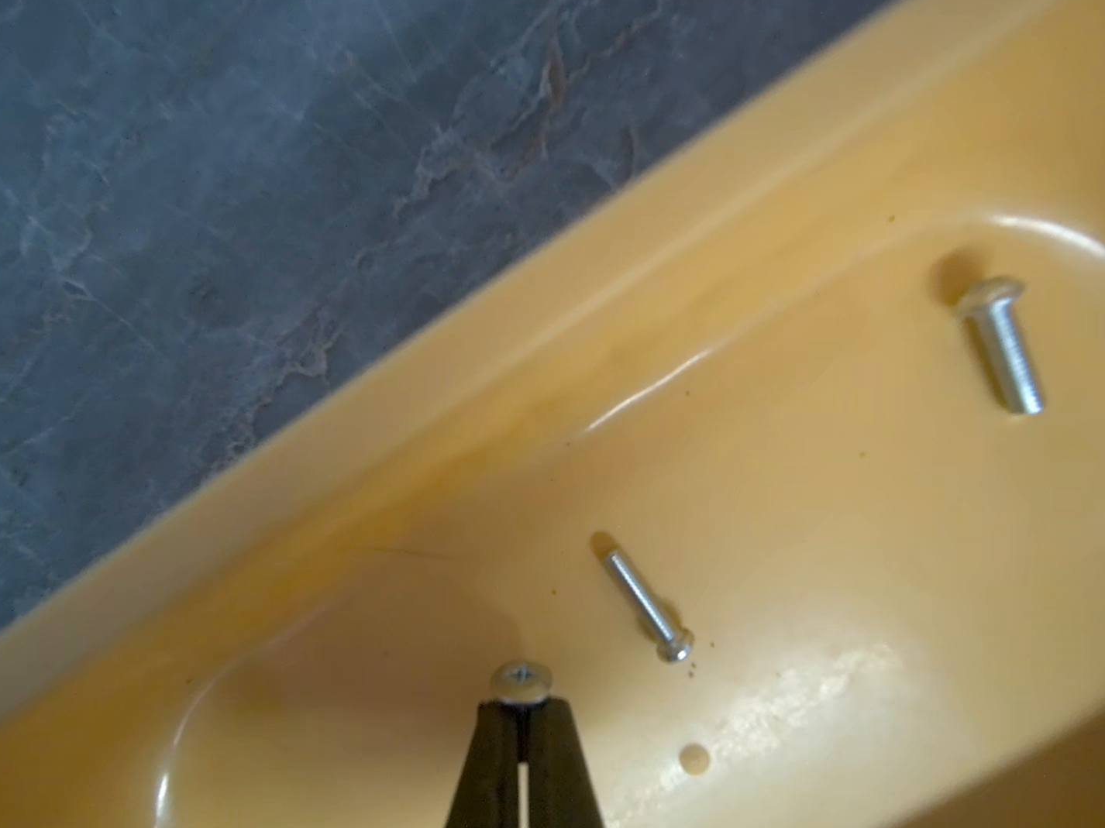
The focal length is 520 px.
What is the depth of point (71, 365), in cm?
10.8
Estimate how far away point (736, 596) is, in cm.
10.1
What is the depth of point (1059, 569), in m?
0.097
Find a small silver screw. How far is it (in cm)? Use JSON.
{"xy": [988, 299], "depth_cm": 9.1}
